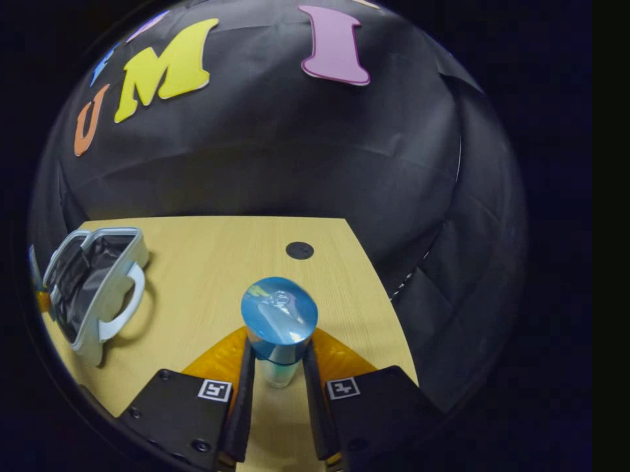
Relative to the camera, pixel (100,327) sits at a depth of 14.9 centimeters.
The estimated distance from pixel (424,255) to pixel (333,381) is 88.0 centimeters.
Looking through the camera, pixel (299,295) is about 9.3 centimeters away.
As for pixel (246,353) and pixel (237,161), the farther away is pixel (237,161).
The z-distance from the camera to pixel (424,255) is 82.1 centimeters.
